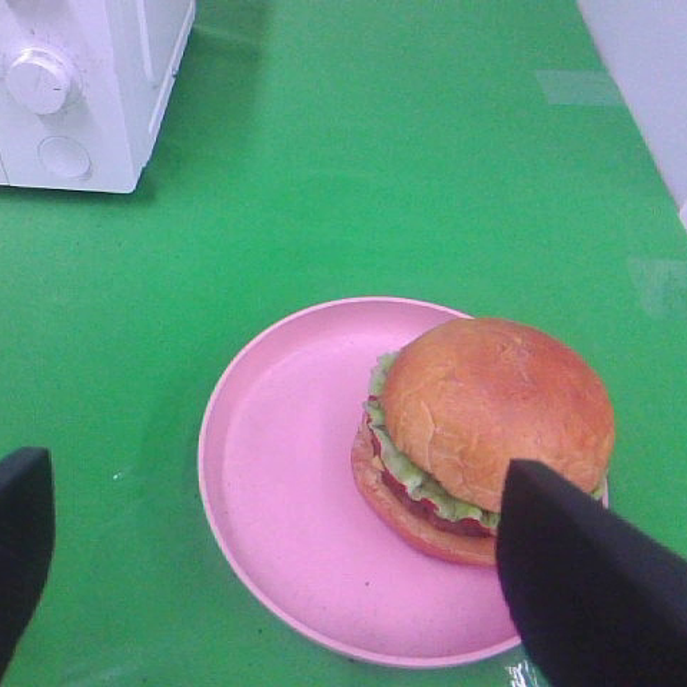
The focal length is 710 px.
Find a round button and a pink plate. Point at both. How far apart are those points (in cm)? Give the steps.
Round button: at (63, 156), depth ≈ 49.4 cm
Pink plate: at (299, 536), depth ≈ 37.0 cm
Difference in the image plane ≈ 27.5 cm
Depth difference = 49.4 - 37.0 = 12.4 cm
Straight-line distance = √(difference in the image plane² + depth difference²) = √(27.5² + 12.4²) = 30.2 cm
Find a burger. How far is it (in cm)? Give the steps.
Position in the image: (483, 392)
Edge pixels: (370, 503), (587, 365)
Size in the image = √((587 - 370)² + (503 - 365)²) = 257 px
Physical size ≈ 12.7 cm
Depth = focal length · physical size / size in the image = 710 · 12.7 / 257 = 35.1 cm
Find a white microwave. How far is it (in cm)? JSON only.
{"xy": [42, 93], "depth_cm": 44.2}
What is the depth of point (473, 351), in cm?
33.6
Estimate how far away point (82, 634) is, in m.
0.337
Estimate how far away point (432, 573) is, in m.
0.359
